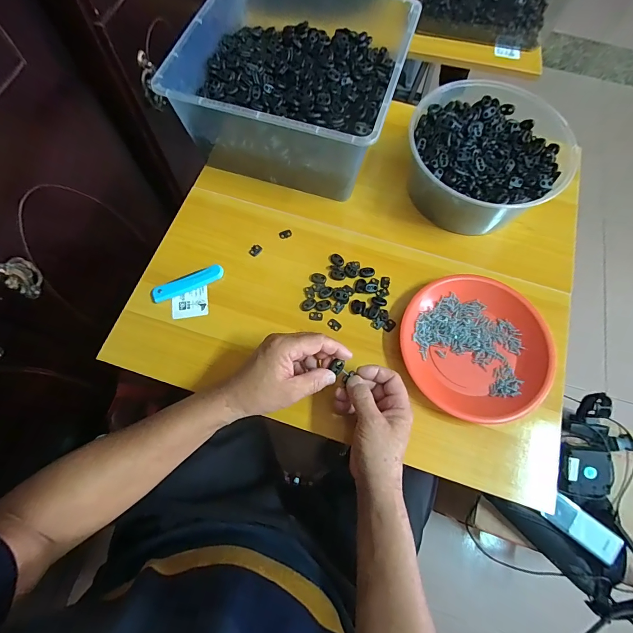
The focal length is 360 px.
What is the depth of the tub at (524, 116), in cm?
54.2
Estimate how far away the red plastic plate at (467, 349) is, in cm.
47.0
